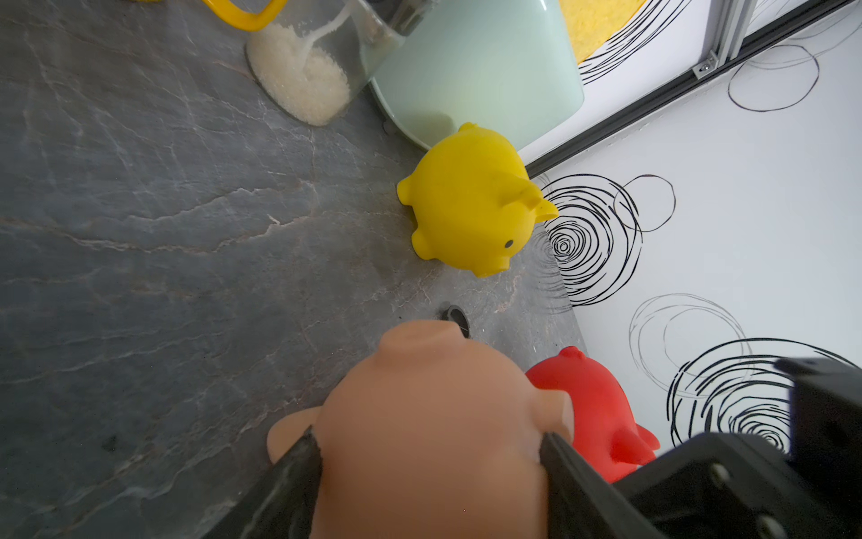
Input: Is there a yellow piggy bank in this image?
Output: yes
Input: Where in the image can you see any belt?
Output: not in frame
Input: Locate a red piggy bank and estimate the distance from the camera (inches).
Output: (x=591, y=406), 10.2 inches
